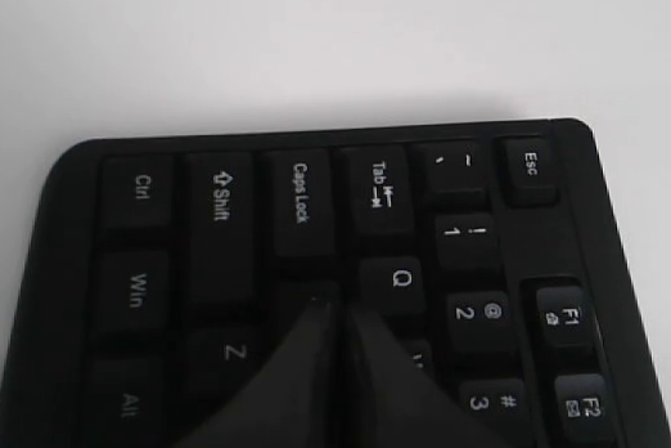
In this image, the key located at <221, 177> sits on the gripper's left.
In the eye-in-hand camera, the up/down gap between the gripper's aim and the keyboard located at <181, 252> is 12 millimeters up.
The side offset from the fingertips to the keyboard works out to 35 millimeters left.
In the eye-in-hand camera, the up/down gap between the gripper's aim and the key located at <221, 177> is 26 millimeters up.
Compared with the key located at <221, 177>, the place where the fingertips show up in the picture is lower.
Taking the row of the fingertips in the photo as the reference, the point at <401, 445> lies below it.
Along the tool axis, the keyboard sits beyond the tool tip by 32 millimeters.
